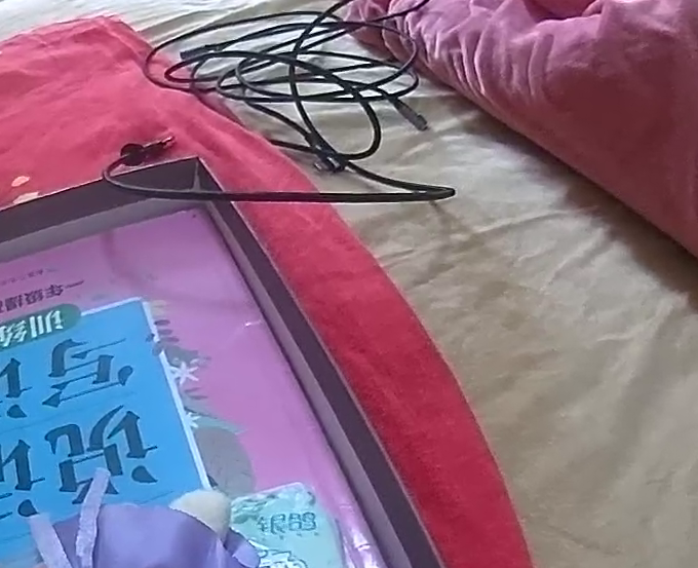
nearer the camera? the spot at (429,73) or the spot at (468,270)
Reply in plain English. The spot at (429,73) and the spot at (468,270) differ in depth, and the closer of them is the spot at (468,270).
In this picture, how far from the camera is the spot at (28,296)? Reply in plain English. The spot at (28,296) appears at a camera distance of 28.5 cm.
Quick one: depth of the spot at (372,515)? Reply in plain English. In this image, the depth of the spot at (372,515) is roughly 20.3 cm.
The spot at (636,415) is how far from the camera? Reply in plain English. The range from the camera to the spot at (636,415) is 26.3 cm.
